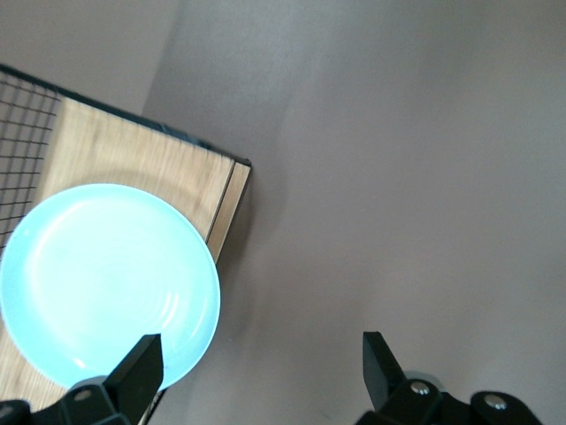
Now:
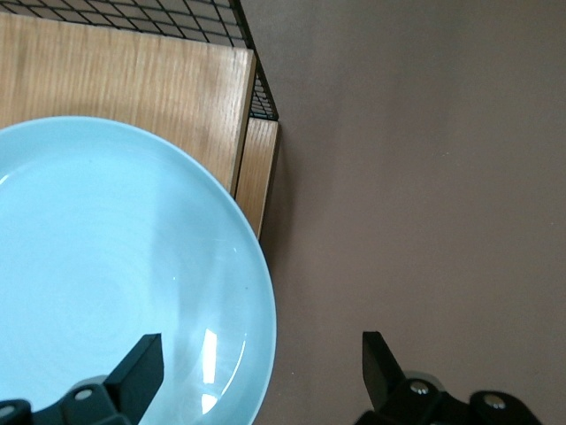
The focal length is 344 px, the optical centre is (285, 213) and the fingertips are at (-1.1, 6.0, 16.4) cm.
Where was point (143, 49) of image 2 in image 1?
[170, 146]
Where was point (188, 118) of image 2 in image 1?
[189, 191]
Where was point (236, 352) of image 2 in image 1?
[195, 324]
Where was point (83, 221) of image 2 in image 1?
[119, 239]
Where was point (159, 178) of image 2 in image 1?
[168, 225]
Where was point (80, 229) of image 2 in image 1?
[117, 243]
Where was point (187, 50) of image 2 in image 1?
[195, 152]
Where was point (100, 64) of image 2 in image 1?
[142, 149]
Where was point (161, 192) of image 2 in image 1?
[167, 232]
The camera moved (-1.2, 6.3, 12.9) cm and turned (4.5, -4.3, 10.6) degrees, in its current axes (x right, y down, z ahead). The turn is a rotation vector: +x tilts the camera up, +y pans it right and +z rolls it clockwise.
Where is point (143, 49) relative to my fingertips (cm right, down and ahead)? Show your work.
Match in image 1: (170, 146)
Lens distortion: small
Without the rotation = (170, 146) rotated by (-4.5, 4.3, -10.6) degrees = (191, 194)
Shift in y = 194 - 49 = 145 px
Pixels from centre = 194 - 213 = -19 px
Depth = (focal length · move down - pixels from centre · move ahead) / shift = (344 · 6.3 - (-19) · 12.9) / 145 = (2167.2 - (-245.1)) / 145 = 2412.3 / 145 = 16.6 cm
Right of the camera ≈ -7.0 cm
Down from the camera ≈ -8.1 cm
Offset = (right, down, depth) - fingertips = (-7.0, -8.1, 16.6) - (-1.1, 6.0, 16.4) = (-5.9, -14.1, 0.2) cm
Is that point where the fingertips would close? no
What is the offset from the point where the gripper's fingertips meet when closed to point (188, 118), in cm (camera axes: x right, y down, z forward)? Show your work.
Match in image 1: (189, 191)
Lens distortion: small
Without the rotation = (189, 191) rotated by (-4.5, 4.3, -10.6) degrees = (216, 233)
Shift in y = 233 - 118 = 115 px
Pixels from centre = 233 - 213 = 20 px
Depth = (focal length · move down - pixels from centre · move ahead) / shift = (344 · 6.3 - 20 · 12.9) / 115 = (2167.2 - 258) / 115 = 1909.2 / 115 = 16.6 cm
Right of the camera = (x - centre x) · depth / focal length = (188 - 285) · 16.6 / 344 = -4.7 cm
Down from the camera = (y - centre y) · depth / focal length = (118 - 213) · 16.6 / 344 = -4.6 cm
Offset = (right, down, depth) - fingertips = (-4.7, -4.6, 16.6) - (-1.1, 6.0, 16.4) = (-3.6, -10.6, 0.2) cm
Is that point where the fingertips would close? no
